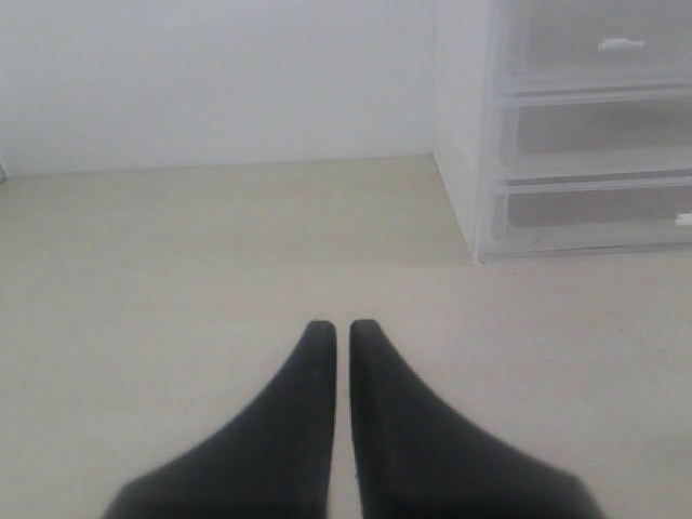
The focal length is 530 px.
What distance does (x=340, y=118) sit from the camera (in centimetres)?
64.5

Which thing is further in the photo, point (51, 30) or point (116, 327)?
point (51, 30)

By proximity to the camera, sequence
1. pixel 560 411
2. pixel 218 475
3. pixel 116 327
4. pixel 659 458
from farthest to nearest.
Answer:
pixel 116 327 → pixel 560 411 → pixel 659 458 → pixel 218 475

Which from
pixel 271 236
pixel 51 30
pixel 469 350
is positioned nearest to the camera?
pixel 469 350

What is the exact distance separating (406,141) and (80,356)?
432 mm

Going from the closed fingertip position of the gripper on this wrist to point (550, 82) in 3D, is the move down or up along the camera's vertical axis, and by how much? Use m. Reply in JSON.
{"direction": "up", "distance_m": 0.144}

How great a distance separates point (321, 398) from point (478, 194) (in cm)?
37.9

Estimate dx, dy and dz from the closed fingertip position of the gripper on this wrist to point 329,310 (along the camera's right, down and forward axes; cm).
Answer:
(-1.3, 2.8, 30.4)

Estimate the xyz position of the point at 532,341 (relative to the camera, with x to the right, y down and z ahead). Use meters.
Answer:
(0.135, 0.076, 0.382)

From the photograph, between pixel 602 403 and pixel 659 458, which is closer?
pixel 659 458

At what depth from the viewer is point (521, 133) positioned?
419 mm

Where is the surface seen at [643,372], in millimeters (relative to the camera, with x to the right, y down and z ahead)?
(196, 90, 352)

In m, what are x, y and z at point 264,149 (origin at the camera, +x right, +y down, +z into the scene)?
(-0.100, -0.107, 0.667)

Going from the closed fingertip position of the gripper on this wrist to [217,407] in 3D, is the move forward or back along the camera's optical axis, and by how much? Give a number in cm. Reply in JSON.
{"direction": "forward", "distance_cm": 22.7}

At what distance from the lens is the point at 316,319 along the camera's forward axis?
41.5 cm

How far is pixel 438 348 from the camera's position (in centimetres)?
38.0

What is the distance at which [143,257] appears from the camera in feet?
1.66

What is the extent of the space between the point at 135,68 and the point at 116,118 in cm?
6.9

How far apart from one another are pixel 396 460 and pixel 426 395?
0.074 feet

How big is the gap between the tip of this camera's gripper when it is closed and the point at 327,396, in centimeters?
3.7

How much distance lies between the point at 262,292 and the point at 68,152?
1.255 feet

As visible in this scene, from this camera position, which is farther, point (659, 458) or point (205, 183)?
point (205, 183)

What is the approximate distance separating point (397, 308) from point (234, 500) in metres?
0.38

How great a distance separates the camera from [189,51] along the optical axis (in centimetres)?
60.5

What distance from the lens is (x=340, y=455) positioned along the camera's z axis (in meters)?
0.31

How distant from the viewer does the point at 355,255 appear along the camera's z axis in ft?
1.60

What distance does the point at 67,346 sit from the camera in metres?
0.41
